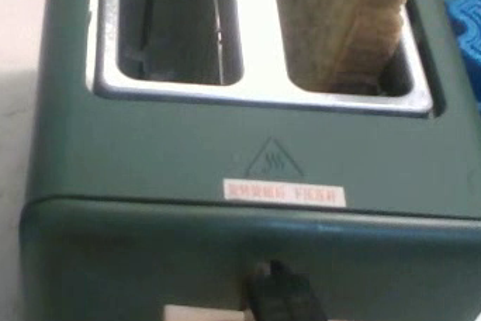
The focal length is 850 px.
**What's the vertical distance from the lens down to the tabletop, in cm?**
31.9

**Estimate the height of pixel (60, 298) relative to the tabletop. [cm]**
12.2

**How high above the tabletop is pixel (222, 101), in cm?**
15.8

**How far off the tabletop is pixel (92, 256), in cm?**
14.3

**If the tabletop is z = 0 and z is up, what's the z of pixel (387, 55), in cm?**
15.4

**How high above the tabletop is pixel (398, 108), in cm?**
15.8

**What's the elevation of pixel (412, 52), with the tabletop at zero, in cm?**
15.8

